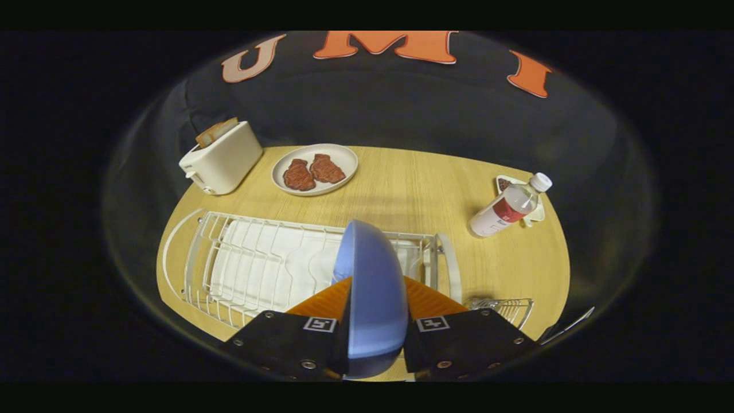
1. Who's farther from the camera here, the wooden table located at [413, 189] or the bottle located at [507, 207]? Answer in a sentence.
Of the wooden table located at [413, 189] and the bottle located at [507, 207], the one sitting further away is the wooden table.
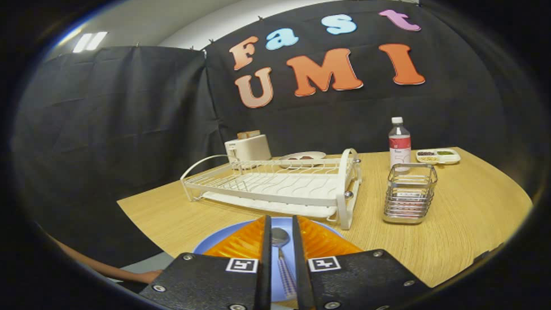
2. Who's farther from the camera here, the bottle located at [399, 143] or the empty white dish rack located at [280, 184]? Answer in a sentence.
Of the bottle located at [399, 143] and the empty white dish rack located at [280, 184], the one sitting further away is the empty white dish rack.
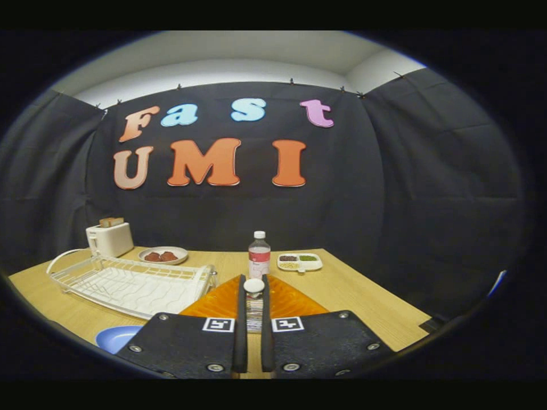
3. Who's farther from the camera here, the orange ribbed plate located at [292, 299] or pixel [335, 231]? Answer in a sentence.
Of the orange ribbed plate located at [292, 299] and pixel [335, 231], the one sitting further away is pixel [335, 231].
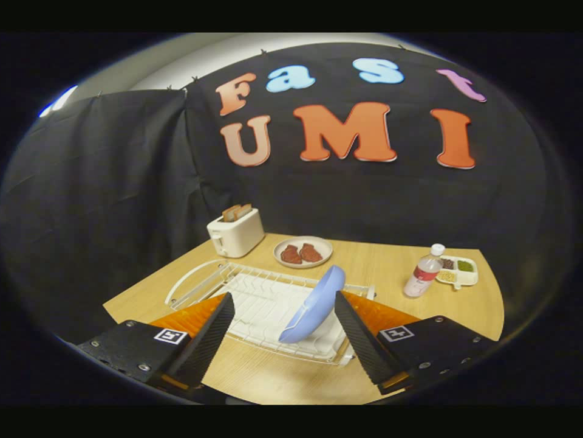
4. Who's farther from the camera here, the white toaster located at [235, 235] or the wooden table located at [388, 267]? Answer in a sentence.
Of the white toaster located at [235, 235] and the wooden table located at [388, 267], the one sitting further away is the white toaster.
